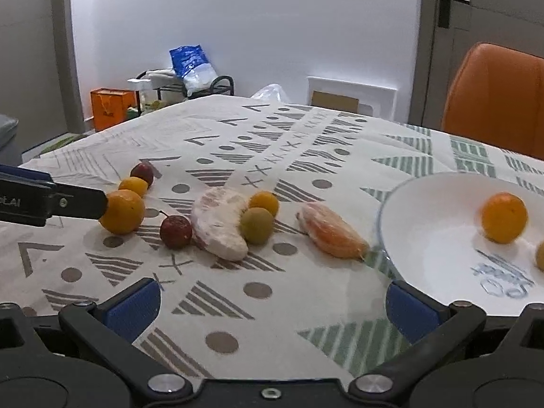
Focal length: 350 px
Question: In the photo, is the green fruit near 257,222 further right or further left than the white plate near 430,238?
Answer: left

Question: Toward which side of the frame must the orange near 504,212 be moved to get to the green fruit near 257,222? Say left or right.
Answer: left

Question: I'm curious, is the green fruit near 257,222 narrower than 10 millimetres?
Answer: no

